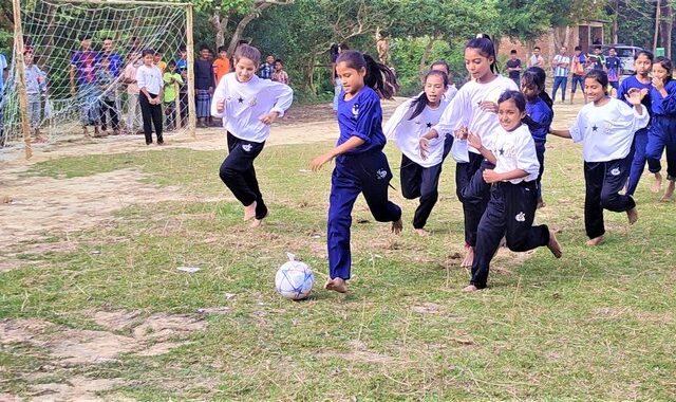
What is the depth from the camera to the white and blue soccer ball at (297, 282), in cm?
530.5
